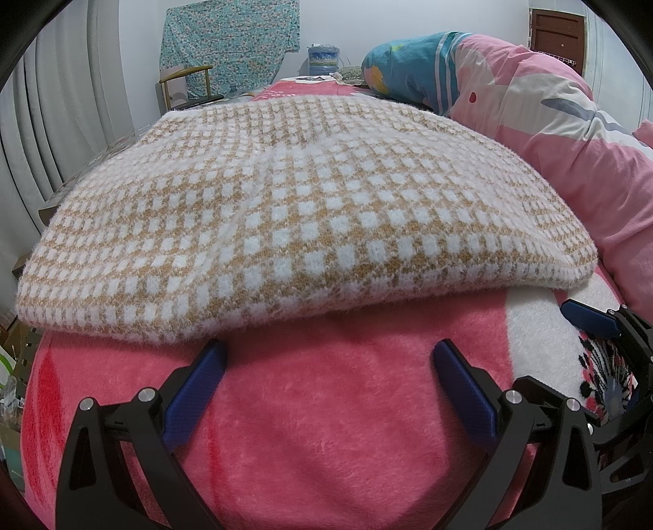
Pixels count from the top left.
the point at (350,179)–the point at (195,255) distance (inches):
3.5
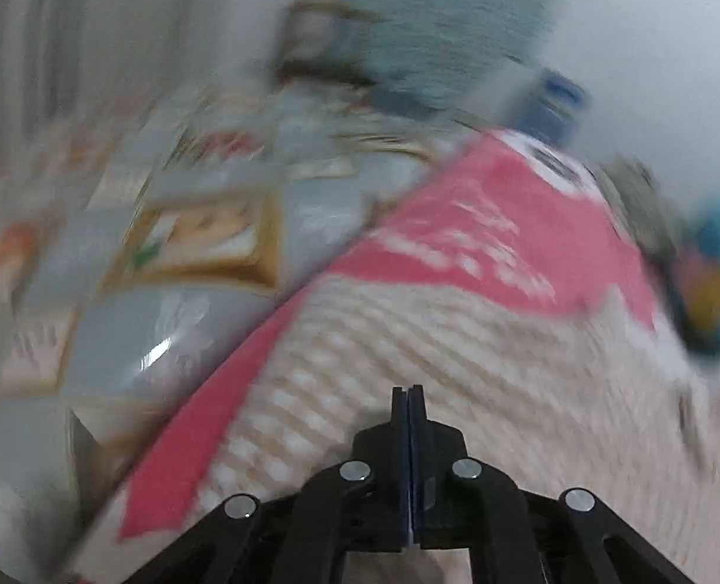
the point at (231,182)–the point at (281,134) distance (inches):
5.9
